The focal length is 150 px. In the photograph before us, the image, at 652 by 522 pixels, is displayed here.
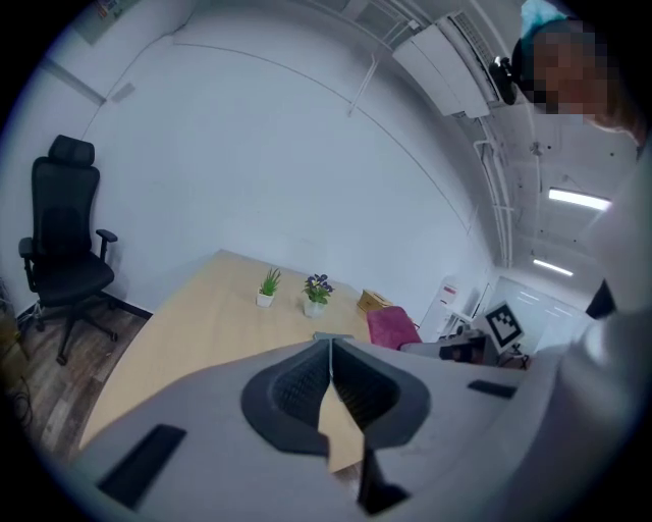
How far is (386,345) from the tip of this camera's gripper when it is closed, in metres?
0.149

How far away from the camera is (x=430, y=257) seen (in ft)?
5.852

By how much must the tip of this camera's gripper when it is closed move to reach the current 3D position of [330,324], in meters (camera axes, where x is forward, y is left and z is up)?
(0.442, -0.005, -0.183)

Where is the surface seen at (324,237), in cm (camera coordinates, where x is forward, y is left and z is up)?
(117.3, 2.1, 19.3)

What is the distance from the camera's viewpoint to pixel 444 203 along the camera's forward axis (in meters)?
1.670

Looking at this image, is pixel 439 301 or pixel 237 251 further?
pixel 439 301

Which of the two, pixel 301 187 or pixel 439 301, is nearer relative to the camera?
pixel 301 187

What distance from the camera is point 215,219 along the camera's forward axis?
843mm

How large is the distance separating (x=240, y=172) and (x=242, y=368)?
1.117 meters

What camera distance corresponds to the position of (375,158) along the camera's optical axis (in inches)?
45.22

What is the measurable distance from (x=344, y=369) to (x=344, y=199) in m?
1.213

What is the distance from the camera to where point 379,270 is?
1480 millimetres

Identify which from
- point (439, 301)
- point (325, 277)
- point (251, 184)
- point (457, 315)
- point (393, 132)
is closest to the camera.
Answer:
point (325, 277)

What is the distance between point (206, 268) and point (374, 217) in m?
1.267

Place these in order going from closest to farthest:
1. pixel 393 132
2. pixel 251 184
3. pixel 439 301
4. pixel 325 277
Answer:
1. pixel 325 277
2. pixel 251 184
3. pixel 393 132
4. pixel 439 301

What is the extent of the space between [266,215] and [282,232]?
0.163 metres

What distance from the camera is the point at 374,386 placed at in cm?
6.3

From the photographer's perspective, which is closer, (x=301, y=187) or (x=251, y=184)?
(x=251, y=184)

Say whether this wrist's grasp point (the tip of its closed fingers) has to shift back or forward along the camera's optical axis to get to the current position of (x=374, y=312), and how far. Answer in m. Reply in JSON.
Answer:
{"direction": "forward", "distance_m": 0.141}

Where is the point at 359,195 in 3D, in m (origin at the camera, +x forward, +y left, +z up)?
(1.187, -0.262, 0.550)

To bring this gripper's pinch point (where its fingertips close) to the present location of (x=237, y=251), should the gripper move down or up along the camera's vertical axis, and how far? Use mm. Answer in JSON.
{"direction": "up", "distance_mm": 126}

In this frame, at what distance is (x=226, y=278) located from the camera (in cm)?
54.6

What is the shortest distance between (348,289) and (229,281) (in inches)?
34.73

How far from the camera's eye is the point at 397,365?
0.062 m

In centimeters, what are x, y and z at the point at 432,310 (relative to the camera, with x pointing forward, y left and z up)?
(203.9, -162.4, -75.0)

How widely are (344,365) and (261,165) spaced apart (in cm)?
113.7

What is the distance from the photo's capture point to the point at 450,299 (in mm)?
1878
